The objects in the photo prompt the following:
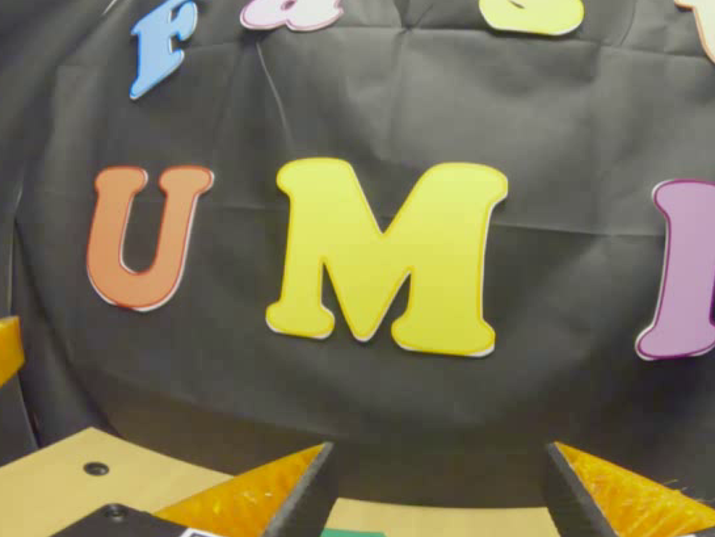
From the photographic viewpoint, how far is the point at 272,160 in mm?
655

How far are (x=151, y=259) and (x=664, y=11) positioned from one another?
3.716 ft

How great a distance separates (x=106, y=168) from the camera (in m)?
0.73

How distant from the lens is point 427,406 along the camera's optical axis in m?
0.57

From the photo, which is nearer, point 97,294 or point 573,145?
point 573,145

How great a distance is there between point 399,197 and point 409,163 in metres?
0.06

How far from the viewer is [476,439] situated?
55.5 centimetres

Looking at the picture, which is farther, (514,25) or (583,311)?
(514,25)

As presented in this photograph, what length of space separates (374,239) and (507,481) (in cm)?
48.1

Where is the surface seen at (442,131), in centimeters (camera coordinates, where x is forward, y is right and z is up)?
(59.5, 12.2, 23.5)

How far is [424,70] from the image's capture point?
61.8 centimetres

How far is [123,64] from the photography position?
0.77m

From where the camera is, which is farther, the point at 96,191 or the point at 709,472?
the point at 96,191

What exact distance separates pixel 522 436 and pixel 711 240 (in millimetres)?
446

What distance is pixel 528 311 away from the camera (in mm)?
542

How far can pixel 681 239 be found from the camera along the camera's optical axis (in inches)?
18.62

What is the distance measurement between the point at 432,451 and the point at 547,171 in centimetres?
50.7

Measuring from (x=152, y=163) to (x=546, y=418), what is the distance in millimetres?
831

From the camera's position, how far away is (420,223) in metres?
0.58

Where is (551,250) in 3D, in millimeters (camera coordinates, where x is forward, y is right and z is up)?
(539, 268, 29)

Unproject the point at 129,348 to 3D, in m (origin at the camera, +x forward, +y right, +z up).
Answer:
(0.675, -0.426, -0.161)
